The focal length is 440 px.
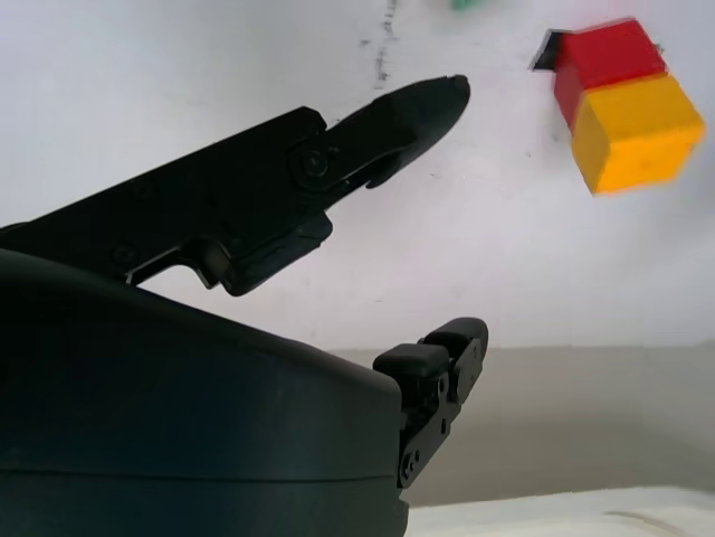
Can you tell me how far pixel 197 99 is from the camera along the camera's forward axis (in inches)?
12.14

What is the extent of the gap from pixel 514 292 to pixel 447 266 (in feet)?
0.457

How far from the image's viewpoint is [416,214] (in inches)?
17.48

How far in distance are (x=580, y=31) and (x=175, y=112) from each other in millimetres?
281

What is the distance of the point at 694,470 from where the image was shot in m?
1.034

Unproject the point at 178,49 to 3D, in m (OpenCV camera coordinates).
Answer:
(-0.120, -0.140, 0.277)

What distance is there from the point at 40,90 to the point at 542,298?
614mm

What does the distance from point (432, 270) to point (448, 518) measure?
519 mm

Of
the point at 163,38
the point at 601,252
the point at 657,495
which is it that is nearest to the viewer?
the point at 163,38

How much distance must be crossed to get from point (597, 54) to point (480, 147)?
11.4cm

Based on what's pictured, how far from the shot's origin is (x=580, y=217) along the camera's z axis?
46.6 centimetres

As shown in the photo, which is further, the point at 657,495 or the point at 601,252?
the point at 657,495

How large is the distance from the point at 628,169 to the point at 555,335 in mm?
590

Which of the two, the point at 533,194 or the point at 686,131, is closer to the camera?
the point at 686,131

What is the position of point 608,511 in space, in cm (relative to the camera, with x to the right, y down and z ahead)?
(45.9, 45.9, 82.6)

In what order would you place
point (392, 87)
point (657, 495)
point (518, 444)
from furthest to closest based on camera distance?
1. point (518, 444)
2. point (657, 495)
3. point (392, 87)

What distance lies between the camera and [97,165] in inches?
14.10

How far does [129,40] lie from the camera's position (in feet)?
0.884

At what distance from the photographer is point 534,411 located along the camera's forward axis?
3.561 ft

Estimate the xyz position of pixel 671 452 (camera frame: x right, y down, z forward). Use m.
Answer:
(0.738, 0.441, 1.051)

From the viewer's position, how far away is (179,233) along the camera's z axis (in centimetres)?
7.5

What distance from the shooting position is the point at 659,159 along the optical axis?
249 millimetres

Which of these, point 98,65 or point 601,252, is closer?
point 98,65
